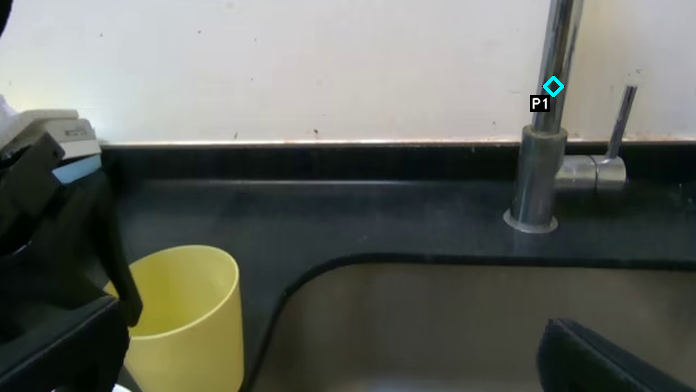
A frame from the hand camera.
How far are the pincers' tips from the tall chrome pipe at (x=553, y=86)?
About 321 millimetres
